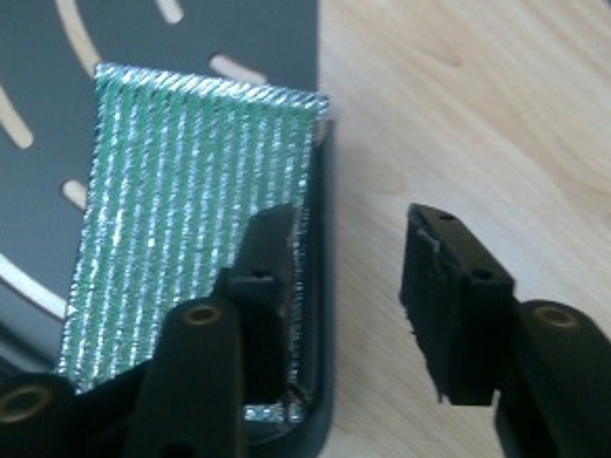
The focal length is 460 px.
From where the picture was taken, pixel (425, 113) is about twenty centimetres away.
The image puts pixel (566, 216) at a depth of twenty-one centimetres.
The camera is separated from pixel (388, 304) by nineteen centimetres.
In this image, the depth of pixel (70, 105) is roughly eighteen centimetres.
